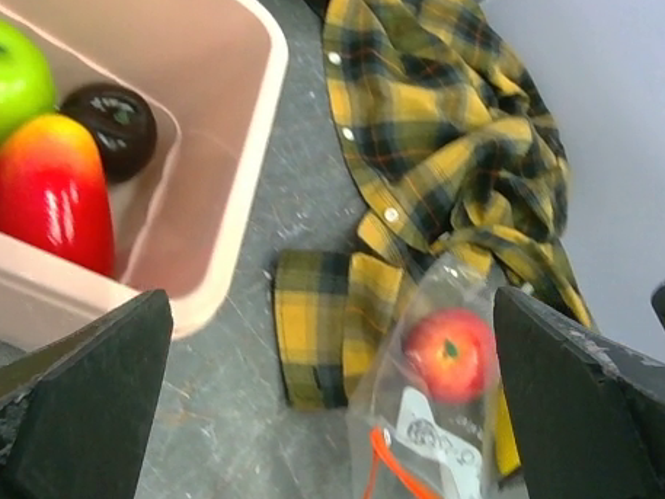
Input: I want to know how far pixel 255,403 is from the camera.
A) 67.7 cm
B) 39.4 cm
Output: B)
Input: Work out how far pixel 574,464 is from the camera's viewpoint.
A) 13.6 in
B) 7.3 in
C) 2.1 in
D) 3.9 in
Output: D)
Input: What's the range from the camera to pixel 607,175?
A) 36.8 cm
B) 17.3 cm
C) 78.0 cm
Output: C)
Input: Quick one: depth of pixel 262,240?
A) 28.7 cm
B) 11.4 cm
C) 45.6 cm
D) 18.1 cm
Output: C)
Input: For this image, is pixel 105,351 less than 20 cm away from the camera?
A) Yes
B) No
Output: A)
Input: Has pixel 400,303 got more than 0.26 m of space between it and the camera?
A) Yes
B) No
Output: A)
